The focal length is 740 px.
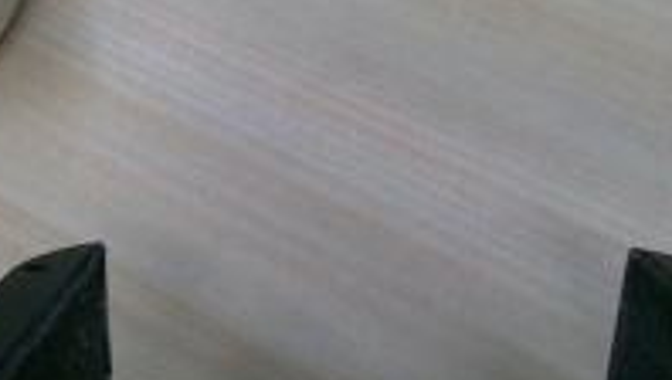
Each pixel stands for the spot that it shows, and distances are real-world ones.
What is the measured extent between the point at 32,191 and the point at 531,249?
3.47 inches

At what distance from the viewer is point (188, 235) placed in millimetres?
127

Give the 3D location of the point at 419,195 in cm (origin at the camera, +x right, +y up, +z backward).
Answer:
(1.4, -0.1, -13.1)

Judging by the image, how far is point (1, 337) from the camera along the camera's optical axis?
0.07 metres

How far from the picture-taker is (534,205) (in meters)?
0.13

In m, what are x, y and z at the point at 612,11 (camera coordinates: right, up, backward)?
(0.052, 0.033, -0.144)

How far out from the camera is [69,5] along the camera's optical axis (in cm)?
14.2

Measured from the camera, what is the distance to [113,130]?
0.13 metres

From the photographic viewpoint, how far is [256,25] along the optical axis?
0.14m

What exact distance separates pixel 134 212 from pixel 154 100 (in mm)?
22

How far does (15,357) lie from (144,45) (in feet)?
0.28

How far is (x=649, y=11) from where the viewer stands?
0.14m

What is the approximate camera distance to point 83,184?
129mm

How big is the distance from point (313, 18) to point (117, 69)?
0.04 metres

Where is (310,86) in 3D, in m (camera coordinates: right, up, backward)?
(-0.005, 0.019, -0.137)

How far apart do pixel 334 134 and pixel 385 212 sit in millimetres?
17

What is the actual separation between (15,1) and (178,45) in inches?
1.22

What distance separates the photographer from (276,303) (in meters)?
0.12
